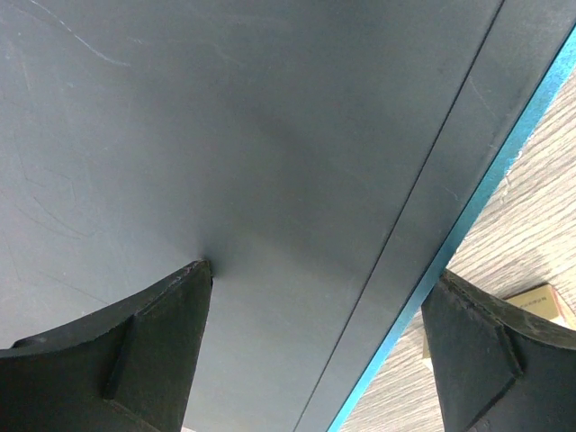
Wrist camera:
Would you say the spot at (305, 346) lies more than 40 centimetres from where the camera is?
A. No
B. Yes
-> A
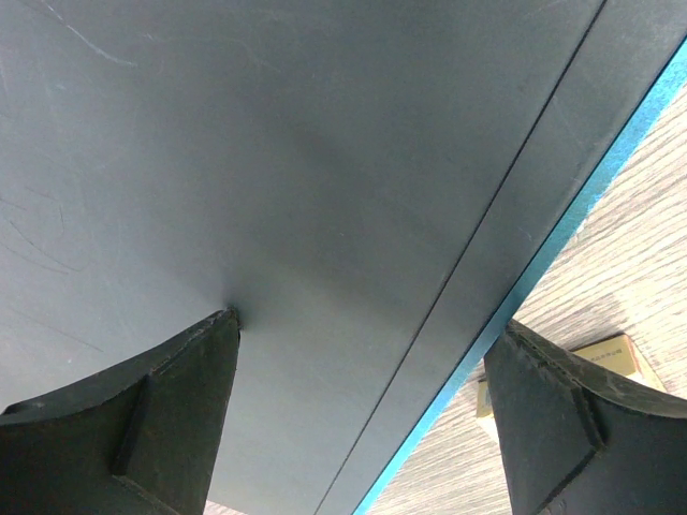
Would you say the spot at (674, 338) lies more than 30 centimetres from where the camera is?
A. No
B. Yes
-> A
